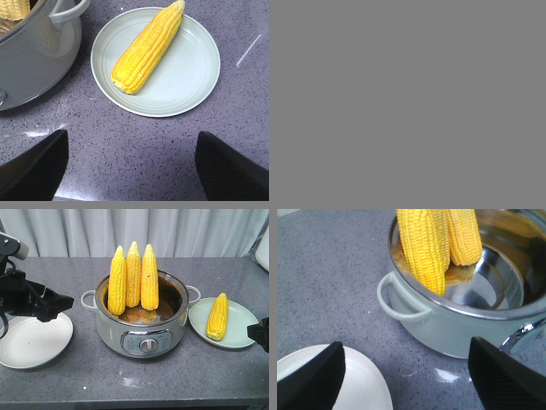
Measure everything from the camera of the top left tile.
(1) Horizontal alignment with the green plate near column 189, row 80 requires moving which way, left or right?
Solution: right
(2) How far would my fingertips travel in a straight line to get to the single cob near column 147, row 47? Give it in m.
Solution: 0.202 meters
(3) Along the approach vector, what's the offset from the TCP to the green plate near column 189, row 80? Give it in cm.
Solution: 20.7 centimeters
